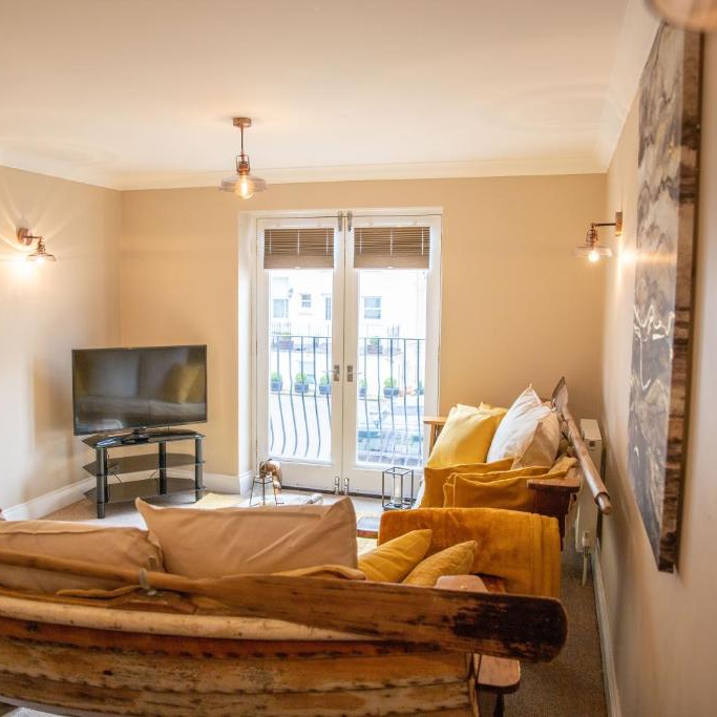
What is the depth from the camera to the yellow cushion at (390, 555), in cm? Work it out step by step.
Edge pixels: (358, 569), (431, 535)
True span across the view ≈ 23.4 cm
Span in the image = √((431 − 358)² + (569 − 535)²) = 81 px
Focal length ≈ 690 px
Depth = focal length × true span ÷ span in the image = 690 × 23.4 ÷ 81 = 199.3 cm
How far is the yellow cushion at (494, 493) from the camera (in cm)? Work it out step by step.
Edge pixels: (445, 493), (533, 494)
True span across the view ≈ 34.3 cm
Span in the image = √((533 − 445)² + (494 − 493)²) = 88 px
Depth = focal length × true span ÷ span in the image = 690 × 34.3 ÷ 88 = 268.9 cm
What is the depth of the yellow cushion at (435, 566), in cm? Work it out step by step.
Edge pixels: (402, 581), (475, 555)
True span across the view ≈ 23.1 cm
Span in the image = √((475 − 402)² + (581 − 555)²) = 77 px
Depth = focal length × true span ÷ span in the image = 690 × 23.1 ÷ 77 = 207.0 cm
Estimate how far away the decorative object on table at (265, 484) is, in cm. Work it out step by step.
Edge pixels: (266, 459), (265, 504)
True span across the view ≈ 26.8 cm
Span in the image = √((266 − 265)² + (504 − 459)²) = 45 px
Depth = focal length × true span ÷ span in the image = 690 × 26.8 ÷ 45 = 410.9 cm
